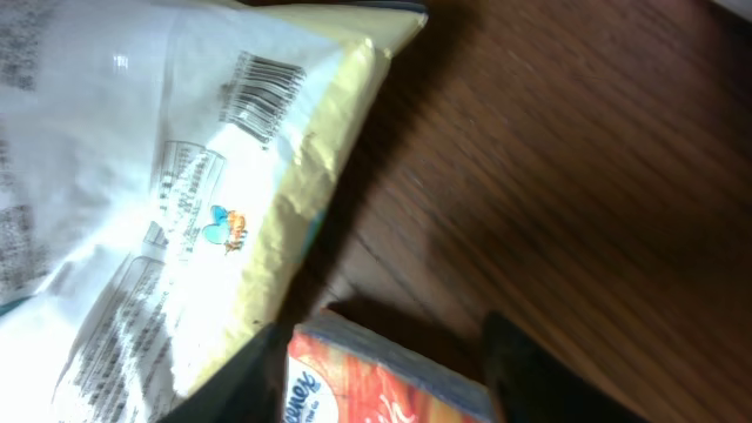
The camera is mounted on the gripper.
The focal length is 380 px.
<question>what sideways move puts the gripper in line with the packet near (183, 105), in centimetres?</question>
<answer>Left by 5.0 cm</answer>
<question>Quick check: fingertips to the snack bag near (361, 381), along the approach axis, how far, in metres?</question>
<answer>0.020 m</answer>
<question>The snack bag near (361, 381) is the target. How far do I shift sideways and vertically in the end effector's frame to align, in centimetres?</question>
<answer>Left by 0.4 cm and down by 3.4 cm</answer>
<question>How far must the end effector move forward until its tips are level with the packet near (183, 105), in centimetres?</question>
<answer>3.1 cm</answer>
